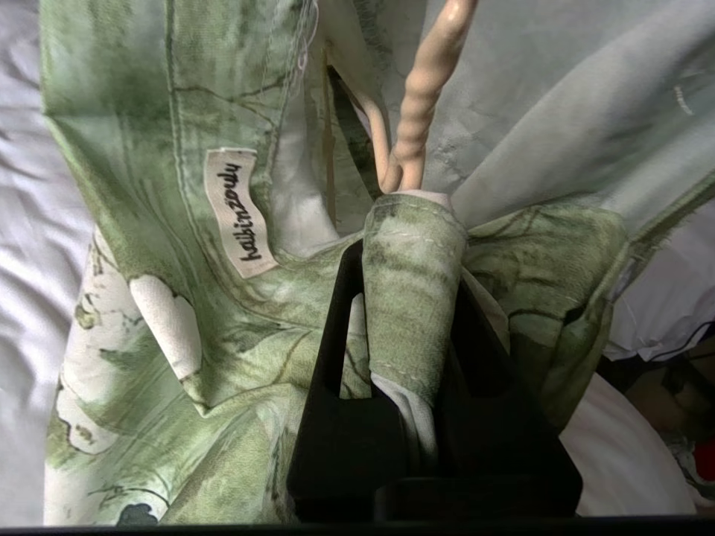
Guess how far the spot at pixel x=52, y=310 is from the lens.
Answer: Depth: 13.5 inches.
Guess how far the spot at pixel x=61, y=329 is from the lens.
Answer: Depth: 13.3 inches.
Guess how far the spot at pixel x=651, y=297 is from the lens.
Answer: Depth: 36.0 inches.
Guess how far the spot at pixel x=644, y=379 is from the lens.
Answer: Depth: 53.9 inches.
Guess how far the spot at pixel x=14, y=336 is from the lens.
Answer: Depth: 12.7 inches.
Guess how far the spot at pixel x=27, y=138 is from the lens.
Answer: Depth: 16.6 inches.
